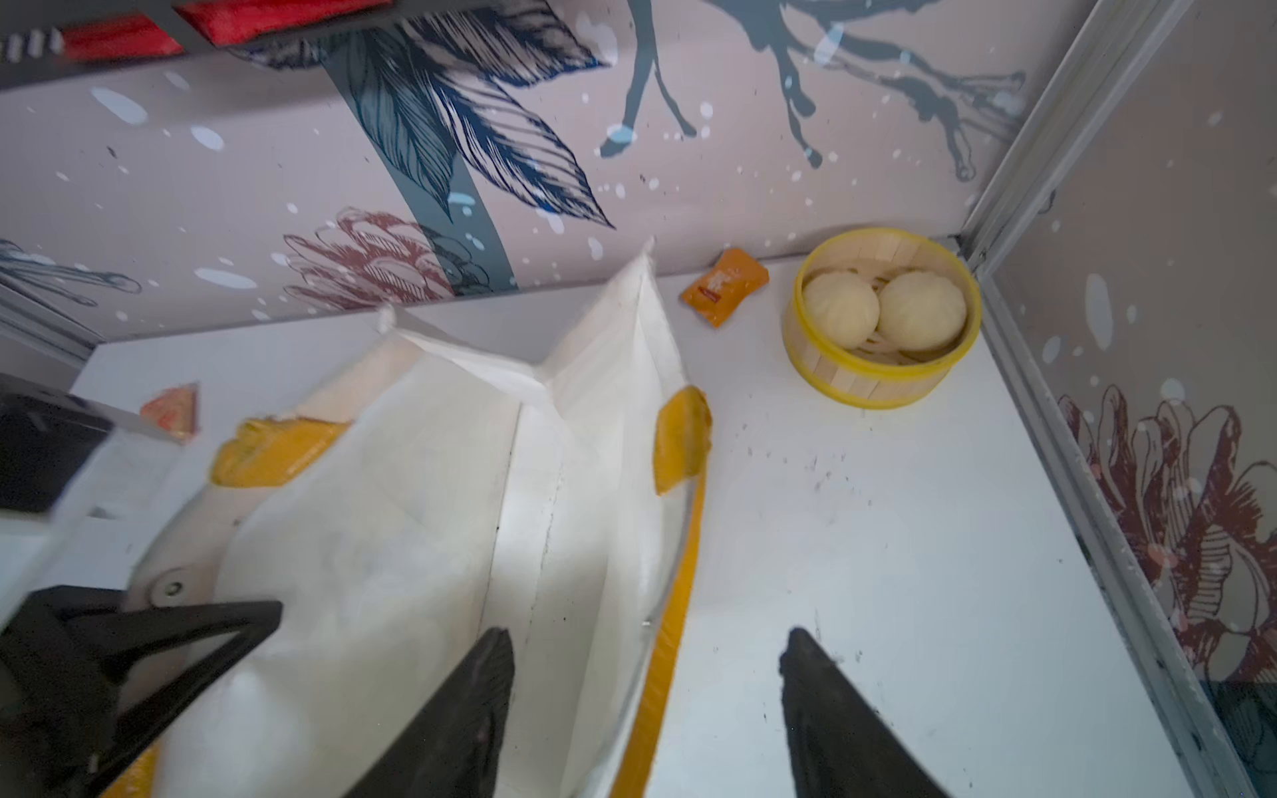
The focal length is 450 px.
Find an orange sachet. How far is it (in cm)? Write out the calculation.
Location: (721, 286)
Edges: (699, 313), (754, 258)
Span in the image = √((754 − 699)² + (313 − 258)²) = 78 px
Physical span ≈ 9.5 cm
Distance from the camera = focal length × physical span / span in the image = 450 × 9.5 / 78 = 54.8 cm
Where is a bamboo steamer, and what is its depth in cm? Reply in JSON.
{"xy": [885, 387], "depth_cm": 41.0}
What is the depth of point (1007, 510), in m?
0.386
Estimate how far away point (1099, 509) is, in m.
0.415
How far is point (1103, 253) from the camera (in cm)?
41.4
